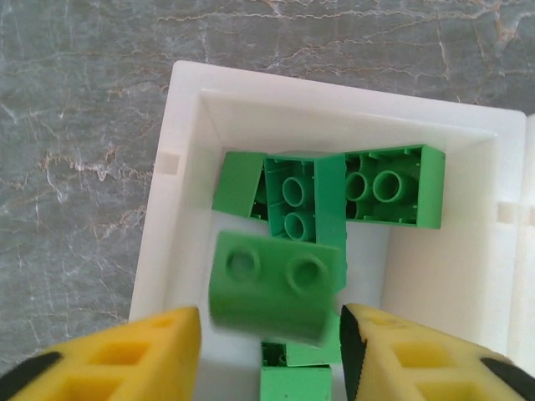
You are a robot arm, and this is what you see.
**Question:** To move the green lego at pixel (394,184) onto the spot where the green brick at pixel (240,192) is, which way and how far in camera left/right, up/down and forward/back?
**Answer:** left: 6.1 centimeters, down: 0.3 centimeters and forward: 2.0 centimeters

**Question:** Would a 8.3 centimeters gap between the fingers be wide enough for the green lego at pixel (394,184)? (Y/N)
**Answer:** Y

